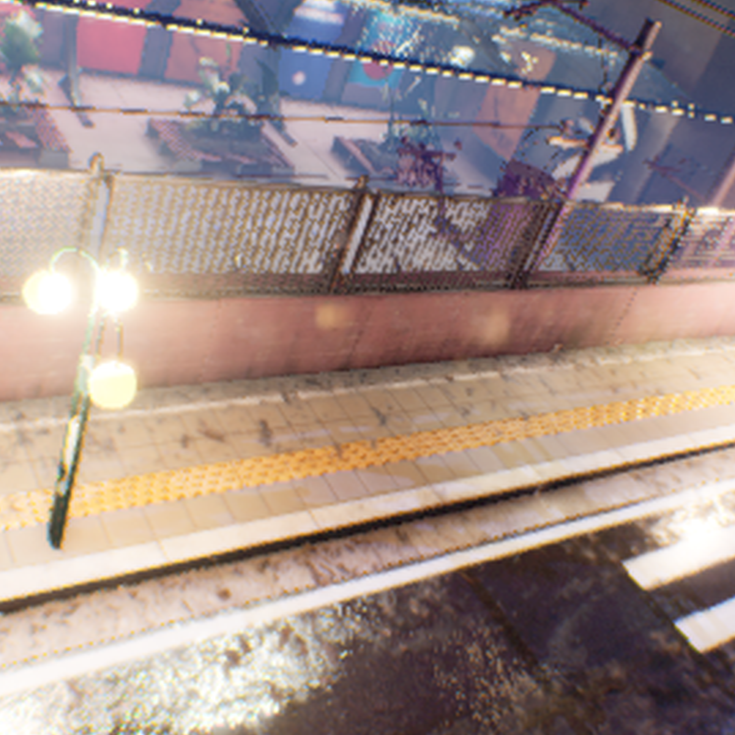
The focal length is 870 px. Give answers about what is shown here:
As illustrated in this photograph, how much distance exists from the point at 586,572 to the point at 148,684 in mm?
4345

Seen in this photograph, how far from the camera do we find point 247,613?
6.97 metres

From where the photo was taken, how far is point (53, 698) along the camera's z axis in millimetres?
5961

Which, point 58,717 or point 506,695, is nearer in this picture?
point 58,717

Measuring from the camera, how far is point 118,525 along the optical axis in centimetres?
698

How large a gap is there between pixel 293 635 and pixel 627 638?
10.4ft

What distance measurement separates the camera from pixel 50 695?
19.6ft

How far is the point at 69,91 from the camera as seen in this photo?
27.7 metres

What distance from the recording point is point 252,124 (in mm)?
25833

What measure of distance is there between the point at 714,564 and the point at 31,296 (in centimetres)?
739

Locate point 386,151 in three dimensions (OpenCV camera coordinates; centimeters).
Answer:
(73, -777, 3077)

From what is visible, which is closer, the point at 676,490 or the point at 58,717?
the point at 58,717

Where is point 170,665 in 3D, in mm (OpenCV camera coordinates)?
(-1389, 2101, 6415)

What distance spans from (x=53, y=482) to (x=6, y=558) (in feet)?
2.72

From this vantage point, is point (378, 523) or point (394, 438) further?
point (394, 438)

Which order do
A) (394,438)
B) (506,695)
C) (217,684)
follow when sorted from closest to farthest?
(217,684) → (506,695) → (394,438)

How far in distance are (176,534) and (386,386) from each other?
3.30 m

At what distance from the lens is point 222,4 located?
3023cm

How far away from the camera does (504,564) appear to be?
328 inches

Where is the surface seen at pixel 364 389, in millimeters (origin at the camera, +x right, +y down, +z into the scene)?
(-13, 208, 9494)

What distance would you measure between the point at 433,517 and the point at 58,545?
3465 mm

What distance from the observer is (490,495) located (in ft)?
29.0

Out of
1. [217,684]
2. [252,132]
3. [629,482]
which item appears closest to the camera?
[217,684]
